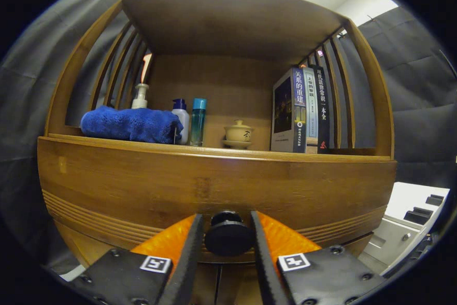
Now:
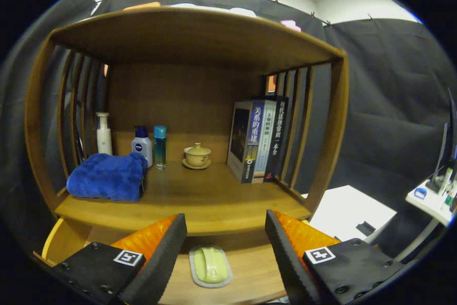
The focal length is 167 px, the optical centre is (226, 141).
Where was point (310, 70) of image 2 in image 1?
[333, 42]
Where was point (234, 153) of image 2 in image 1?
[280, 129]
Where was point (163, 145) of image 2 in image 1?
[201, 122]
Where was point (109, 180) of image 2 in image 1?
[132, 119]
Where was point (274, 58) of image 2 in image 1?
[301, 32]
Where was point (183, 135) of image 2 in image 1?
[222, 117]
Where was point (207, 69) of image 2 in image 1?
[244, 60]
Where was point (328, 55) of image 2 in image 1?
[338, 22]
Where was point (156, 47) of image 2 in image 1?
[201, 30]
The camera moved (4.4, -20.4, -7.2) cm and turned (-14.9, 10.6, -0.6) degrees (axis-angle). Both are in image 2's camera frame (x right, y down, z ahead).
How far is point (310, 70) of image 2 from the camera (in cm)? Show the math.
In image 1: (333, 42)
Lens distortion: too large to triangulate
Estimated depth ≈ 34.7 cm
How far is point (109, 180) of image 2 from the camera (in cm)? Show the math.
In image 1: (132, 119)
Lens distortion: too large to triangulate
Estimated depth ≈ 27.2 cm
